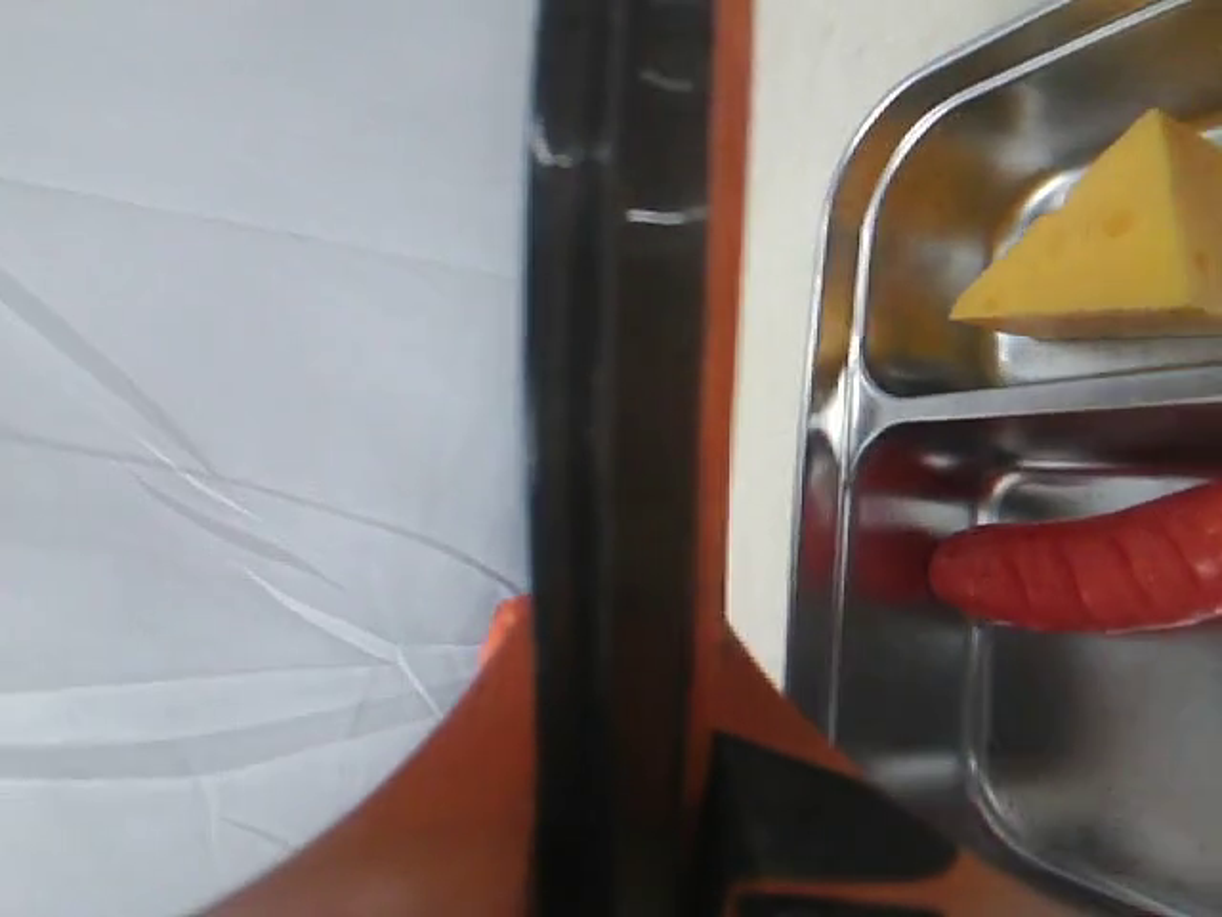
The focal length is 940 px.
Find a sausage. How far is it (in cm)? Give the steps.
Pixel: (1138, 568)
Edges: (1073, 521), (1094, 631)
Size in the image = sqrt((1094 - 1073)**2 + (631 - 521)**2) = 112 px
Real size ~ 2.7 cm
Depth = focal length * real size / size in the image = 940 * 2.7 / 112 = 22.7 cm
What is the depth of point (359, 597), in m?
0.582
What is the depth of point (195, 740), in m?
0.540
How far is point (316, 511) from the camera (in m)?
0.569
